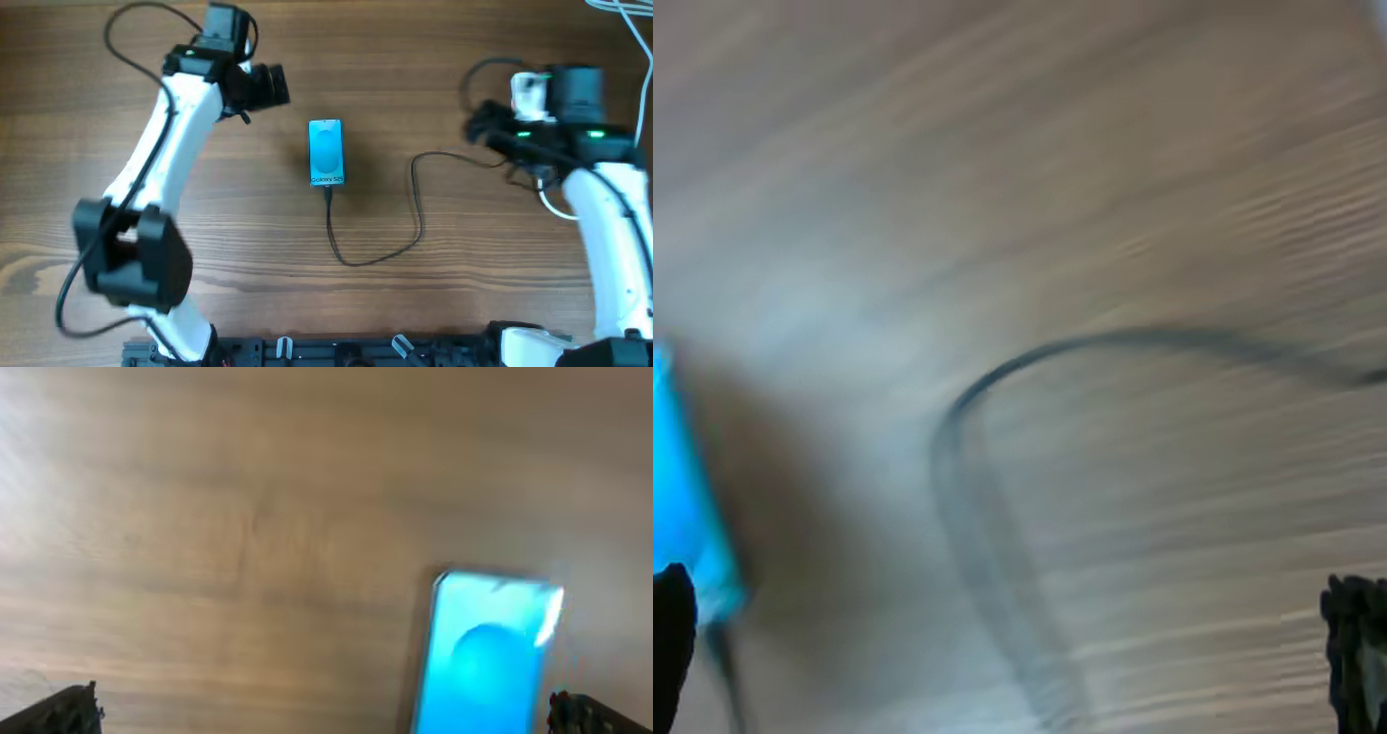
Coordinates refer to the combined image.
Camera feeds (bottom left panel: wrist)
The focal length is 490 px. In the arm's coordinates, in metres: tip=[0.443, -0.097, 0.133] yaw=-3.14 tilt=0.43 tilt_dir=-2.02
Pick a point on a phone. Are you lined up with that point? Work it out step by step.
Phone: pixel (481, 695)
Spot straight below the gripper: (272, 588)
Error right in the picture ≈ 0.113 m
Error up in the picture ≈ -0.060 m
Picture right, in the arm's axes = (cos(yaw), sin(yaw)) = (cos(-3.14), sin(-3.14)) = (-1.000, -0.002)
Picture up, in the arm's axes = (-sin(yaw), cos(yaw)) = (0.002, -1.000)
Move = error right · picture right + error up · picture up = 0.113 · (-1.000, -0.002) + (-0.060) · (0.002, -1.000) = (-0.113, 0.060) m
New position = tip + move = (0.443, -0.097) + (-0.113, 0.060) = (0.330, -0.037) m
Distance to move = √((-0.113)² + 0.060²) = 0.128 m
Lined up (within 0.02 m)? 0.128 ≥ 0.02, so no
